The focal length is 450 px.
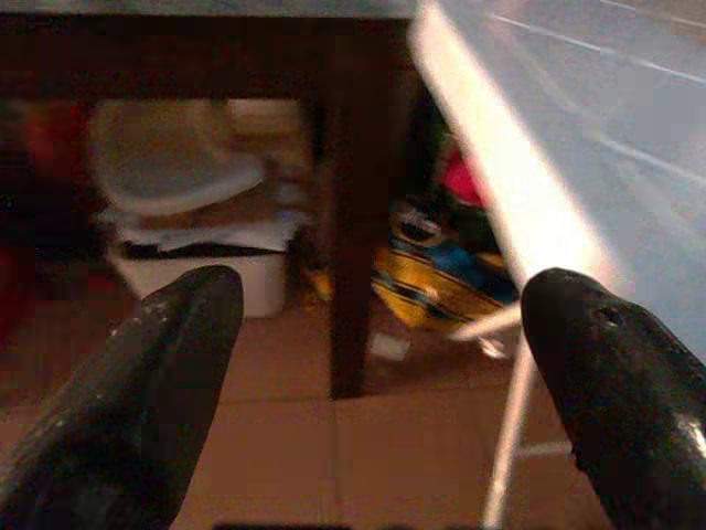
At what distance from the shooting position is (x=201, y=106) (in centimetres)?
95.8

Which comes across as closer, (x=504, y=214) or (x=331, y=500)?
(x=504, y=214)

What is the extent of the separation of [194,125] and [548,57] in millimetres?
810

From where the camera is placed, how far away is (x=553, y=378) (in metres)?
0.09

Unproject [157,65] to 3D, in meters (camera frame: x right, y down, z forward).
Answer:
(-0.150, -0.150, 0.338)

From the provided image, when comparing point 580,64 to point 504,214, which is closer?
point 504,214

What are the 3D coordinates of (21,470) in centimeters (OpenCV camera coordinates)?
(-4.0, 2.5, 5.4)

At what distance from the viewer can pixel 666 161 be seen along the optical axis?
0.19 metres

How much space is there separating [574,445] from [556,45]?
0.881 ft

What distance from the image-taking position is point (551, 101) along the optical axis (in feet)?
0.73

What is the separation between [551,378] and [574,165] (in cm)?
12.5

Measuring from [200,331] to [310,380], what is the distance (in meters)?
0.82

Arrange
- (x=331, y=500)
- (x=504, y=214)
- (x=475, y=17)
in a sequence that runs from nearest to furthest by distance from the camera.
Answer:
(x=504, y=214), (x=475, y=17), (x=331, y=500)

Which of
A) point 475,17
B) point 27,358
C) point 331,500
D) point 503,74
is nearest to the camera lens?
point 503,74

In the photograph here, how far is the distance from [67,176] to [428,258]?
72.2 cm

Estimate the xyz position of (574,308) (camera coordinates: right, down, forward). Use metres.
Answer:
(0.040, 0.008, 0.083)

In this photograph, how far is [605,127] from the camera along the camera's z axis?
0.21 metres

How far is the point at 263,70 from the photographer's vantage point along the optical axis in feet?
1.16

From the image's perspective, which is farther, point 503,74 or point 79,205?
point 79,205

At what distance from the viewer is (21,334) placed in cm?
90.6

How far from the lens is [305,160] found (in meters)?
0.93

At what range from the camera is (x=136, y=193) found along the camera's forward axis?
2.624ft
